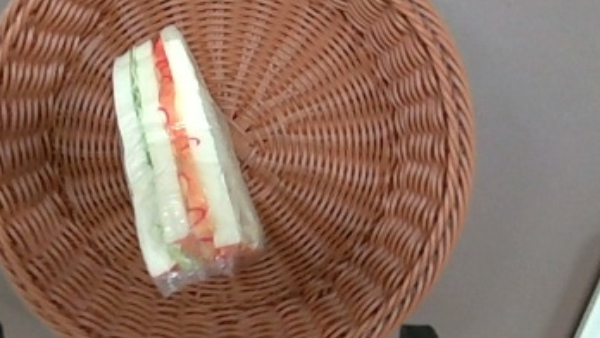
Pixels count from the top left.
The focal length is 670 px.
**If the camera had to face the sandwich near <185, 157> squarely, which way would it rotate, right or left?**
left

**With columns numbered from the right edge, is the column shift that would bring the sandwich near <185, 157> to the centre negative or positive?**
negative

